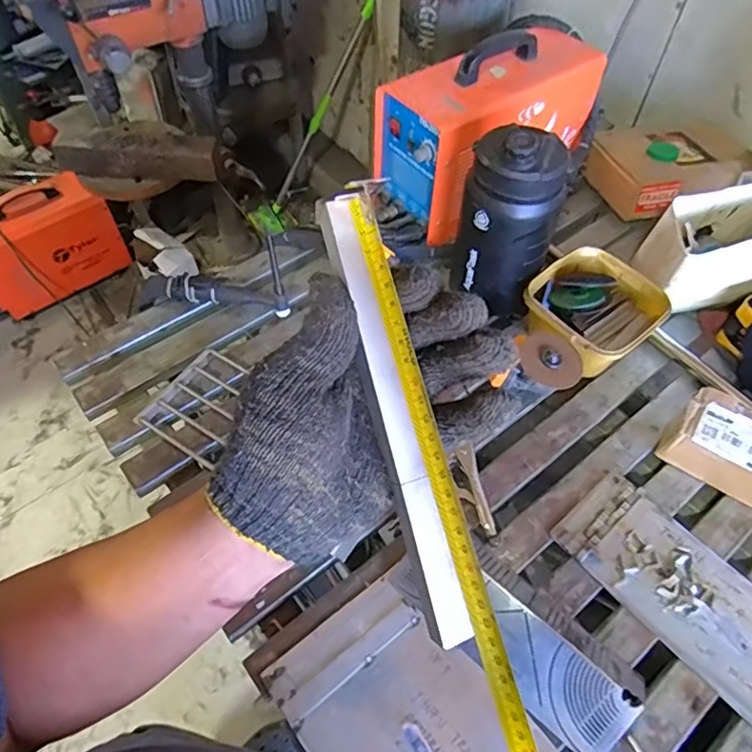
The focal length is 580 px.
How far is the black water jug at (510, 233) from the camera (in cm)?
84.7
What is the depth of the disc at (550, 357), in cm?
79.8
